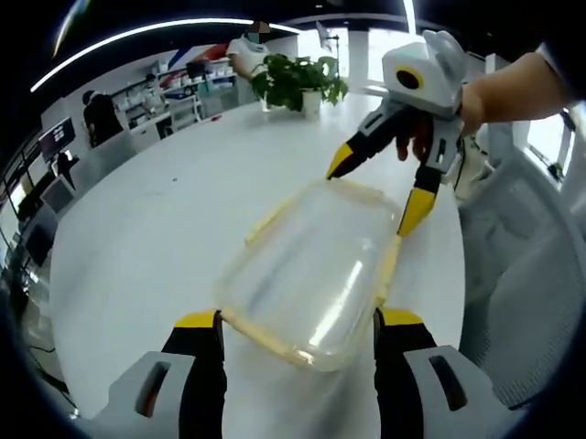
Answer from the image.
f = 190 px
Q: Determine whether pixel (194, 88) or the potted plant at pixel (295, 80) is closer to the camera.
[A] pixel (194, 88)
[B] the potted plant at pixel (295, 80)
A: [B] the potted plant at pixel (295, 80)
Q: Give me the range from the camera to the white table at pixel (146, 238).
[A] 25.7 centimeters
[B] 97.4 centimeters
[C] 13.2 centimeters
[D] 50.0 centimeters
A: [A] 25.7 centimeters
Q: hey which is further back, pixel (194, 295) or pixel (365, 69)
[A] pixel (365, 69)
[B] pixel (194, 295)
A: [A] pixel (365, 69)
Q: Quick check: how far is the white table at pixel (146, 238) from pixel (194, 88)?
[A] 812.1 centimeters
[B] 433.8 centimeters
[C] 231.8 centimeters
[D] 1520.2 centimeters
A: [B] 433.8 centimeters
Q: Depth to pixel (169, 284), please.
[A] 38.9 centimeters
[B] 150.7 centimeters
[C] 19.8 centimeters
[D] 76.6 centimeters
A: [C] 19.8 centimeters
